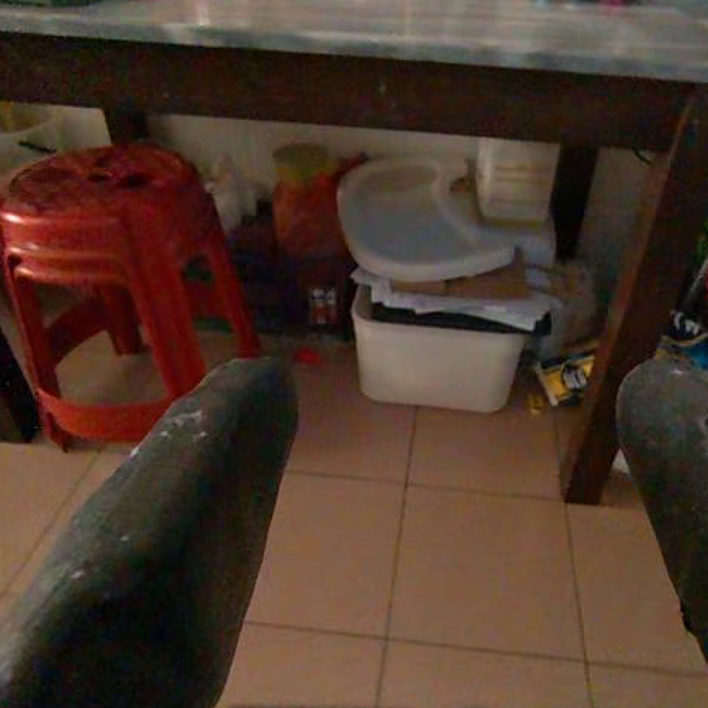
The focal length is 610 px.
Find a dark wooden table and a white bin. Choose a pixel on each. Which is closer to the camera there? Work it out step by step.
Dark wooden table: at (386, 59), depth: about 57.6 cm
White bin: at (437, 351), depth: about 103.9 cm
Depths: 57.6 < 103.9
Answer: dark wooden table
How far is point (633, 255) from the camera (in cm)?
73.5
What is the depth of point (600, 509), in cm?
100.3
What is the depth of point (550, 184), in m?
1.086
